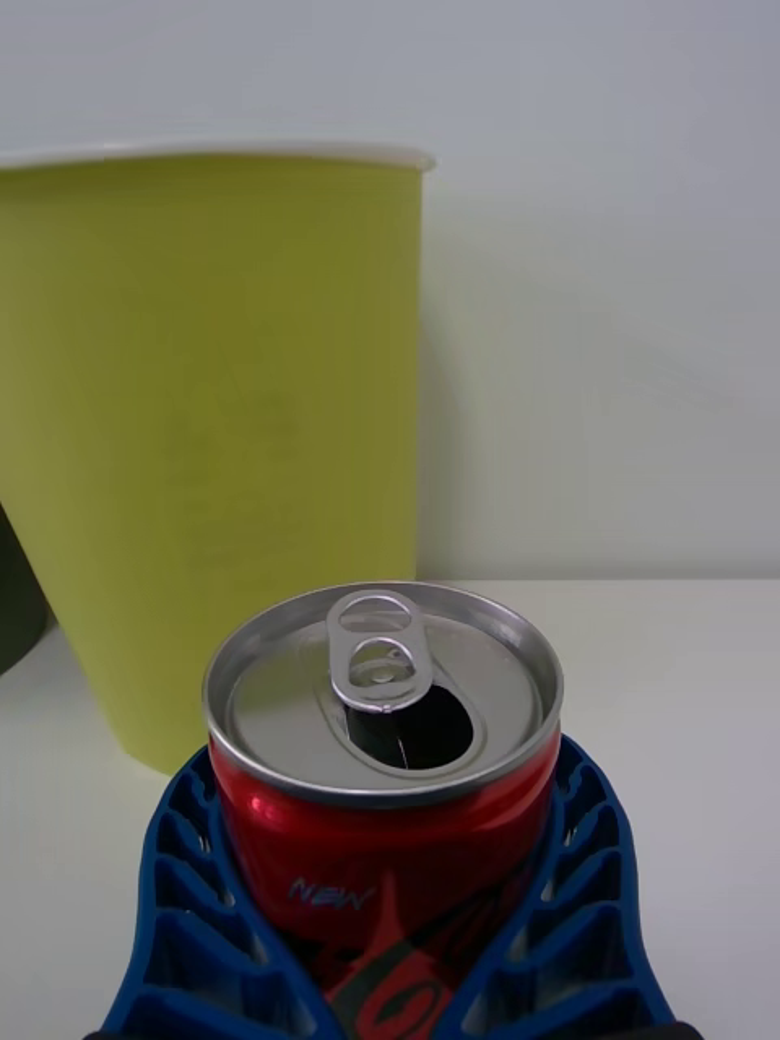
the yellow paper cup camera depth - 18.9 centimetres.
